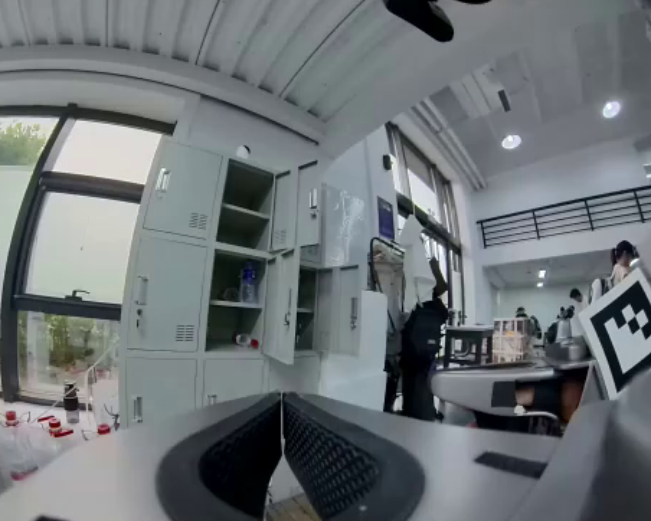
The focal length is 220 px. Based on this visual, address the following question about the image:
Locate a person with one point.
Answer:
(621, 255)

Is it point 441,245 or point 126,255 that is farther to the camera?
point 441,245

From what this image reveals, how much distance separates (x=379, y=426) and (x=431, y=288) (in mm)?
1759

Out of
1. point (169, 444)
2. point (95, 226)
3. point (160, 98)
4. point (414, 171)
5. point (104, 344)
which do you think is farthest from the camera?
point (414, 171)

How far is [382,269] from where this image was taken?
203.3 centimetres

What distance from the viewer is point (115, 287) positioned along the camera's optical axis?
3.286 ft

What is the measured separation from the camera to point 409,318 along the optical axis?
65.40 inches

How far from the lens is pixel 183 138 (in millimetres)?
1197

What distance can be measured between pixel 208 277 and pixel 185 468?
851 mm

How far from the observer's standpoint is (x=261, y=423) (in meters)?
0.08

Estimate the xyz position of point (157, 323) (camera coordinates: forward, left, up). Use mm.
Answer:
(611, 597, -218)

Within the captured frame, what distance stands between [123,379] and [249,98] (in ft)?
6.70

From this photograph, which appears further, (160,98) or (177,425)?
(160,98)

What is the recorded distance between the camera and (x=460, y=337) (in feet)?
6.38

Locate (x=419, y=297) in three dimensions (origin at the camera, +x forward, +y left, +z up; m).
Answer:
(1.652, -0.734, -0.269)

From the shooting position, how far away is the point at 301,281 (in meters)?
1.29

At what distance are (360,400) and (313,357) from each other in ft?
1.40

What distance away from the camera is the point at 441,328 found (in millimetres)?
1624
